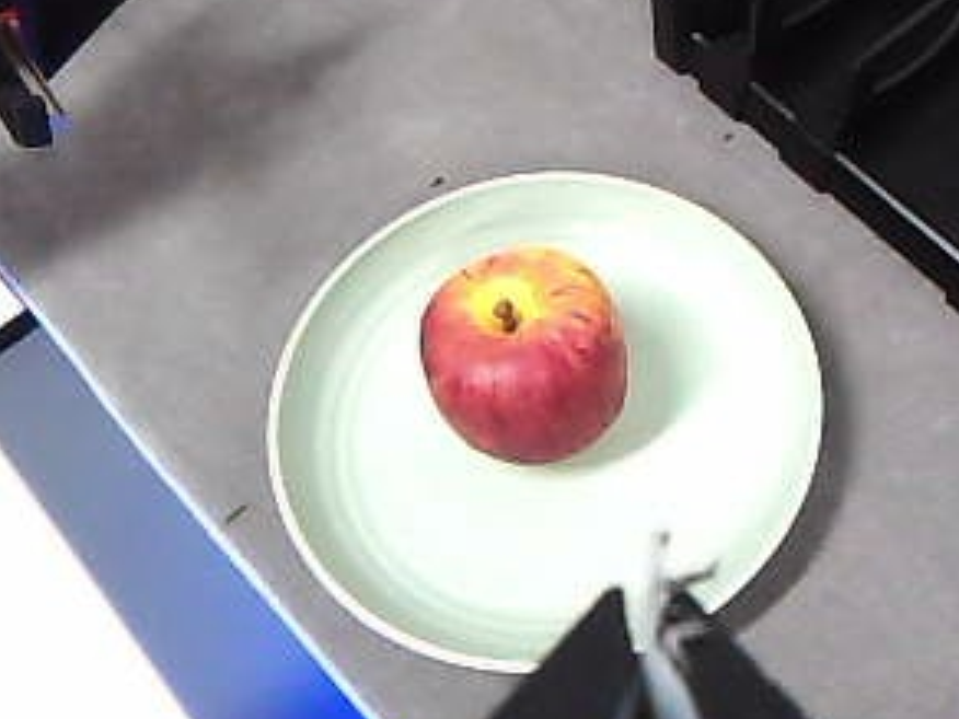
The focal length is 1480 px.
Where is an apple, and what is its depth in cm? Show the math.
Location: (527, 369)
Endpoints: (523, 247), (523, 461)
Span in the image = 461 - 247 = 214 px
Actual span: about 7.4 cm
Distance = focal length * actual span / span in the image = 1480 * 7.4 / 214 = 51.2 cm
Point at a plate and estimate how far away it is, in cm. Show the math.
Location: (468, 556)
Endpoints: (277, 501), (807, 325)
Span in the image = sqrt((807 - 277)^2 + (501 - 325)^2) = 558 px
Actual span: about 20.1 cm
Distance = focal length * actual span / span in the image = 1480 * 20.1 / 558 = 53.3 cm
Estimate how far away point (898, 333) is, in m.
0.568
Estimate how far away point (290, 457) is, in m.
0.528
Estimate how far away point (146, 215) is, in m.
0.606
